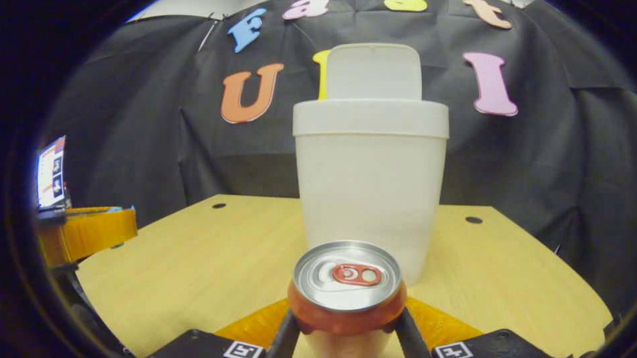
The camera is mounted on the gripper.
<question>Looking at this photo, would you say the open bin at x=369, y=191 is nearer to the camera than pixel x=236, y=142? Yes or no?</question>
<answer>Yes</answer>
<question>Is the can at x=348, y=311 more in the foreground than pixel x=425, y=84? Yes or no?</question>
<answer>Yes</answer>
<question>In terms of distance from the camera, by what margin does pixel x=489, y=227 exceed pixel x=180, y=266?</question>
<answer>7.9 centimetres</answer>
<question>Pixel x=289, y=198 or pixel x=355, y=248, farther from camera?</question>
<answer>Pixel x=289, y=198</answer>
